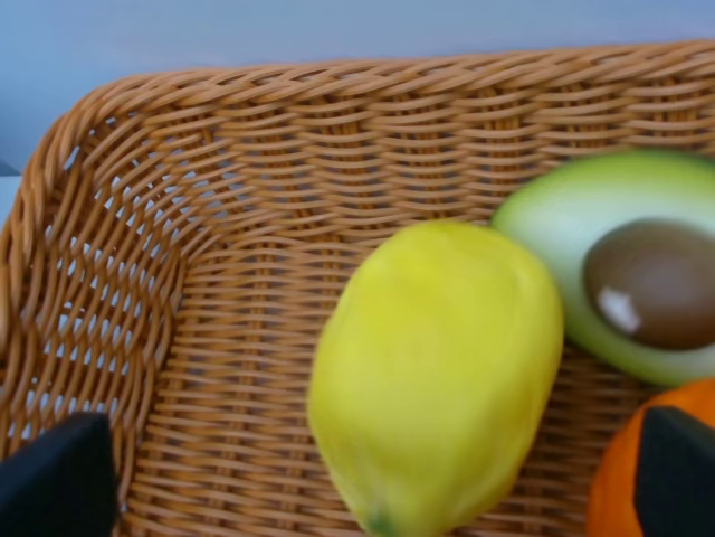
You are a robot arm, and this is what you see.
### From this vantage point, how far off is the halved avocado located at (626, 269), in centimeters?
16.9 centimeters

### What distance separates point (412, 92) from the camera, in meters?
0.201 meters

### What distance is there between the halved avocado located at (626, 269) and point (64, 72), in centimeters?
19.9 centimeters

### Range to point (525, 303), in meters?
0.160 meters

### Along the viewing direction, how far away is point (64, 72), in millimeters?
242 millimeters

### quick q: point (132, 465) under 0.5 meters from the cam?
yes

